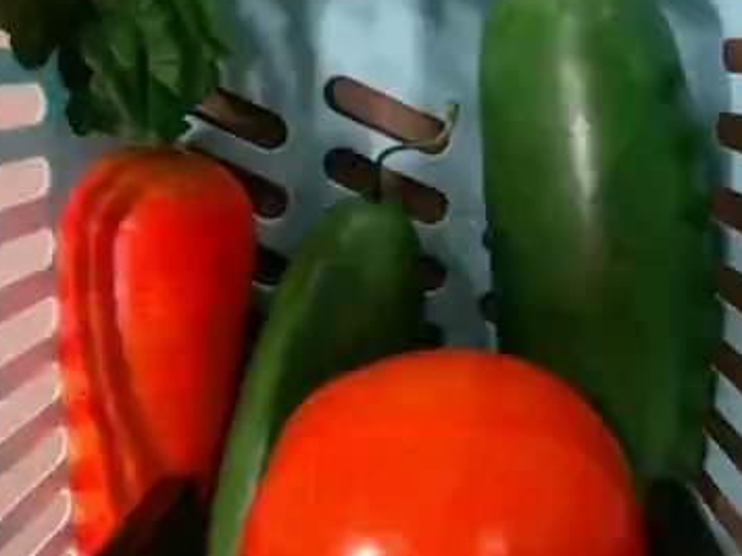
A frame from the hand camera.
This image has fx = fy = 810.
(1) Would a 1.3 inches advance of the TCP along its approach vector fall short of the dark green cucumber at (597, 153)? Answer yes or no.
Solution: no
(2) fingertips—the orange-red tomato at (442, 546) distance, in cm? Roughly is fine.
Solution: 4 centimeters
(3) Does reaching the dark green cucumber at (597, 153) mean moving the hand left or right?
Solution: right
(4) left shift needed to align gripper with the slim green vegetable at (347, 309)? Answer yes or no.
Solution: yes
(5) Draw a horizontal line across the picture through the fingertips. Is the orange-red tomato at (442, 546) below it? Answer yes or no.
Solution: yes
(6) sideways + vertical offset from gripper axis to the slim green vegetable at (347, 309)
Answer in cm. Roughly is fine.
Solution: left 2 centimeters; up 3 centimeters
